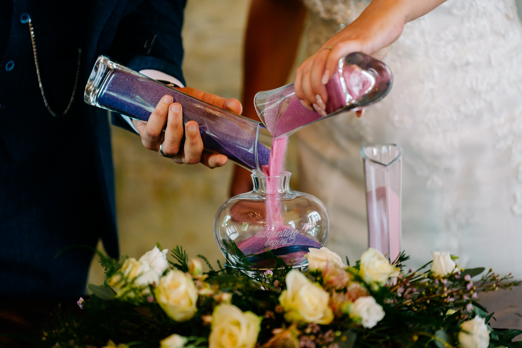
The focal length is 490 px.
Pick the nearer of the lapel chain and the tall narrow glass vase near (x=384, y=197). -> tall narrow glass vase
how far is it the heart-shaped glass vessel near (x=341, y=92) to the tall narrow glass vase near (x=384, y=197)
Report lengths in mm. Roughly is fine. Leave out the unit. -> 183
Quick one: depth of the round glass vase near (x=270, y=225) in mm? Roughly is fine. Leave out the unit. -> 560
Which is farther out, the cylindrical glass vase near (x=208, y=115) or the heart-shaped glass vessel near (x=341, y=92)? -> cylindrical glass vase
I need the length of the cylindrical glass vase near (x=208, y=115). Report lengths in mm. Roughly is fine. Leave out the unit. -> 260
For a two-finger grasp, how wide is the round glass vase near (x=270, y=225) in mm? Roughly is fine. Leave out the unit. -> 134
